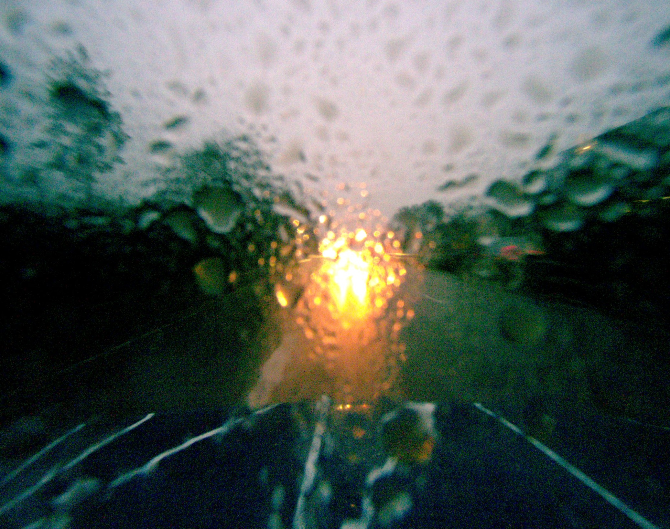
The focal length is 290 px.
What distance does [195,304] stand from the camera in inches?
398

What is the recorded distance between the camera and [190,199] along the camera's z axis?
115ft

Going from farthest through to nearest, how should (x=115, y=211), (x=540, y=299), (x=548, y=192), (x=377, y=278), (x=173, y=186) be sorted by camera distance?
(x=548, y=192)
(x=173, y=186)
(x=115, y=211)
(x=377, y=278)
(x=540, y=299)

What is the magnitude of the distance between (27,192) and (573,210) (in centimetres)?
4767

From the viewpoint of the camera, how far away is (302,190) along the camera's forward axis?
69.4 m

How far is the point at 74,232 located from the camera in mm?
13978

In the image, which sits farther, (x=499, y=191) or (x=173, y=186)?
(x=499, y=191)

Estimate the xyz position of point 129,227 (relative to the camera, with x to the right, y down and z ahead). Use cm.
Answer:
(-1344, -243, 1879)

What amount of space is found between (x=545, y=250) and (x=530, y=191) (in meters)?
25.9

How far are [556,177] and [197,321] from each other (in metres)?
74.2

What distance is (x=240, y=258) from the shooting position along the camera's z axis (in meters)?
33.1

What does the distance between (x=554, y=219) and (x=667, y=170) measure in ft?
34.6

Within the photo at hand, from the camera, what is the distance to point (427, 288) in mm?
12612

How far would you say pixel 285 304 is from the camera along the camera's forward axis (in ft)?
31.2

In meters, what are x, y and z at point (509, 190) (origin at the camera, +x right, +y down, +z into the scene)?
(26.40, -11.24, 45.10)

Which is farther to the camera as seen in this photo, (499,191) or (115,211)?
(499,191)

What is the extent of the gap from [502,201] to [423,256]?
85.2 feet

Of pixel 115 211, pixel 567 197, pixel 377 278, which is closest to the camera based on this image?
pixel 377 278

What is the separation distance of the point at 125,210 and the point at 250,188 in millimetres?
20085

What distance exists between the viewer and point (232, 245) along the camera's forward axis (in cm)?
3845

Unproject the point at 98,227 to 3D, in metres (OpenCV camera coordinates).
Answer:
(-13.61, -2.12, 16.44)

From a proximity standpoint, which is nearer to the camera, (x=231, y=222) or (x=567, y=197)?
(x=231, y=222)

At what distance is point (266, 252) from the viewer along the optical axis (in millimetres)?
44285
